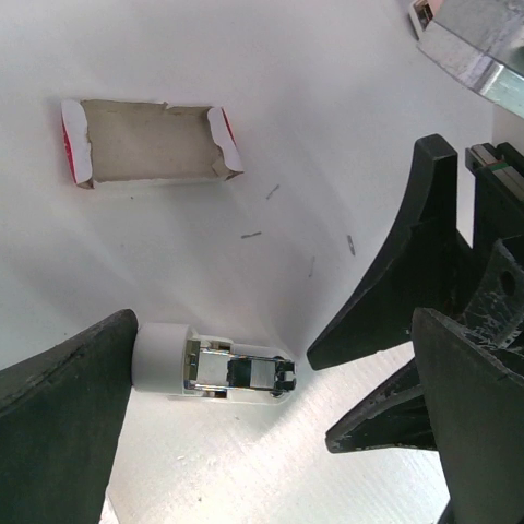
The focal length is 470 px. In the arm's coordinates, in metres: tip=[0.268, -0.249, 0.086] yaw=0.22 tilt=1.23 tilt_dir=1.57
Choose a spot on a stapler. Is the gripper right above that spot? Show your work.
Stapler: pixel (219, 371)
Where the gripper would land: (204, 340)
Offset right in the image ≈ 0.009 m
Offset up in the image ≈ -0.012 m
Image right, in the arm's axes = (cos(yaw), sin(yaw)) = (cos(0.22), sin(0.22)) = (0.976, 0.218)
Image up, in the arm's axes = (-sin(yaw), cos(yaw)) = (-0.218, 0.976)
Move = offset right * image right + offset up * image up = 0.009 * (0.976, 0.218) + (-0.012) * (-0.218, 0.976) = (0.011, -0.010) m
Goal = tip + move = (0.268, -0.249) + (0.011, -0.010) = (0.279, -0.259) m
Distance to move = sqrt(0.011^2 + (-0.010)^2) = 0.015 m
Lined up (within 0.02 m)? 0.015 < 0.02, so yes
